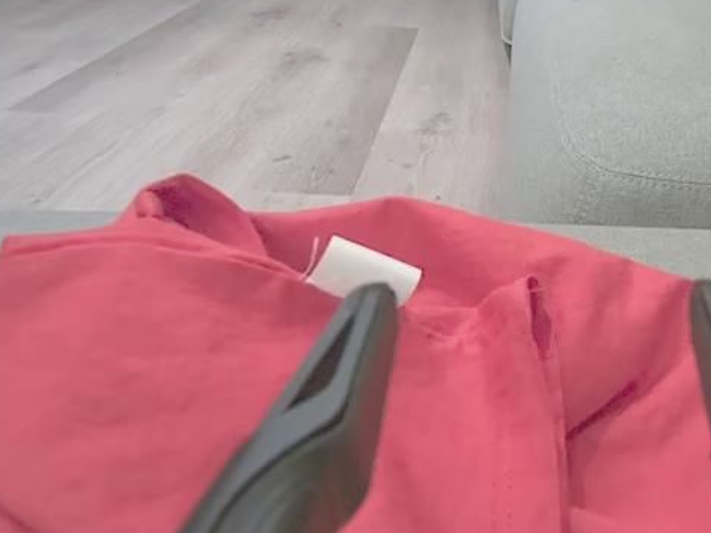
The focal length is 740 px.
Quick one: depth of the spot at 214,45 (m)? 2.016m
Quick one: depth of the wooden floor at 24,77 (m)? 1.791m
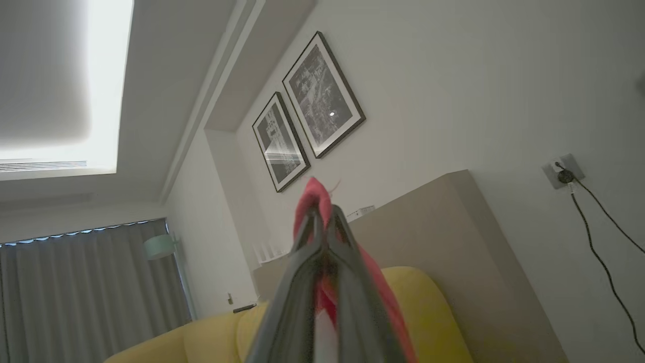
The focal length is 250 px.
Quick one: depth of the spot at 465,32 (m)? 0.957m
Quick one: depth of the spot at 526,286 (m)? 0.835m
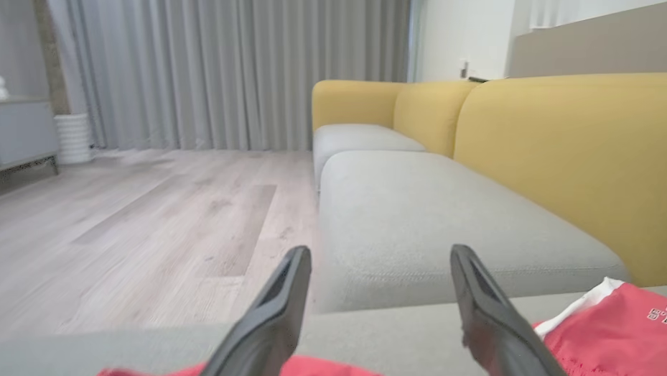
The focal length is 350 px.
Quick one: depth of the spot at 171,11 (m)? 3.291m
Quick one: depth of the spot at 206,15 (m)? 3.324m
